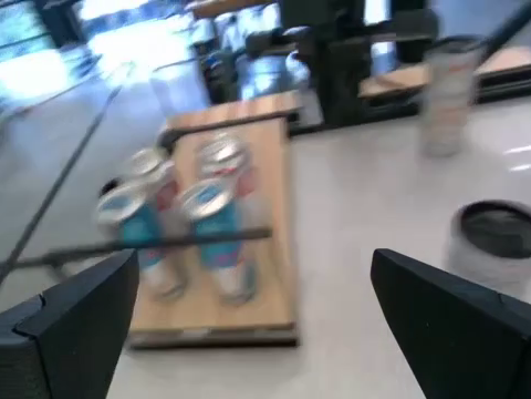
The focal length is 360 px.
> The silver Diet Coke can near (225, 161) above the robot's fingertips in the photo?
Yes.
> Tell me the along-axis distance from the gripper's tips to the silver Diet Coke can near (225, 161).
The silver Diet Coke can near (225, 161): 27.5 centimetres.
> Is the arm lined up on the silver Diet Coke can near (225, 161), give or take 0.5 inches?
no
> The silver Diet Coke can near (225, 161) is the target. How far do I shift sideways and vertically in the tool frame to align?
It's 0.8 centimetres left and 3.3 centimetres down in the gripper's frame.
